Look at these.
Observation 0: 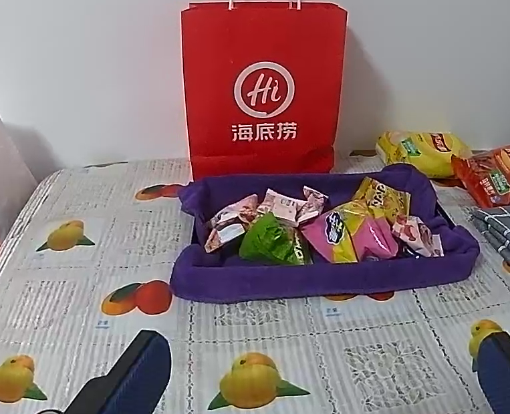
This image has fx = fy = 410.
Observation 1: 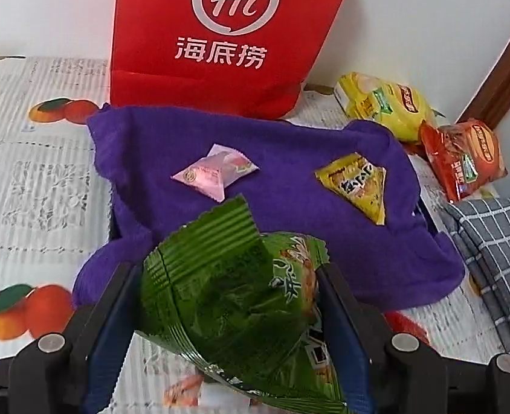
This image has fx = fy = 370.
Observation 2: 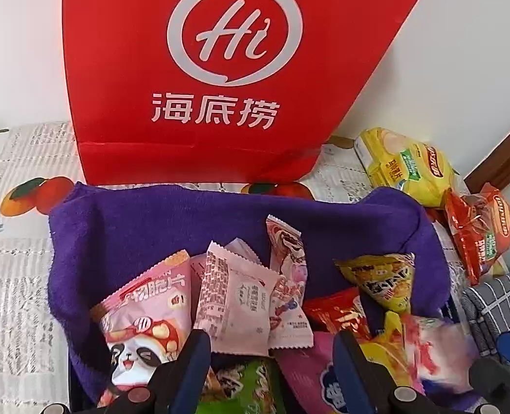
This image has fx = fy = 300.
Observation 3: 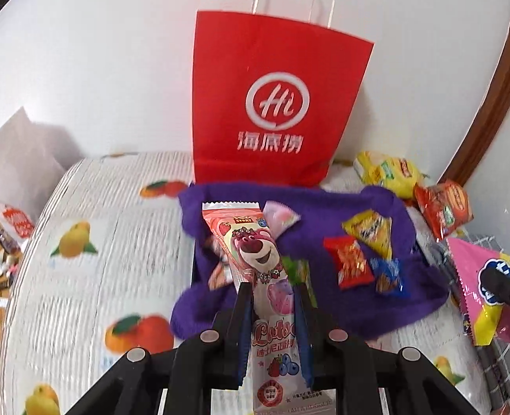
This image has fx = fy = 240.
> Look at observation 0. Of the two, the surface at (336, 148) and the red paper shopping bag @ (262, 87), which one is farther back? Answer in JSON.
{"answer": "surface at (336, 148)"}
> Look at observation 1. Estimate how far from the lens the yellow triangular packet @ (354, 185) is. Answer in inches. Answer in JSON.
{"answer_in": 14.8}
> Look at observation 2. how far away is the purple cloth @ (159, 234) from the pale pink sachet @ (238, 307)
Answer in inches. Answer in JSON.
{"answer_in": 3.6}
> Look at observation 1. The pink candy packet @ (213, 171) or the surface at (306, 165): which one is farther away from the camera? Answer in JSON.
{"answer": "surface at (306, 165)"}
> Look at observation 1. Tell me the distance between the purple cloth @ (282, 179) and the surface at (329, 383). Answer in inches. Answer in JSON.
{"answer_in": 11.7}
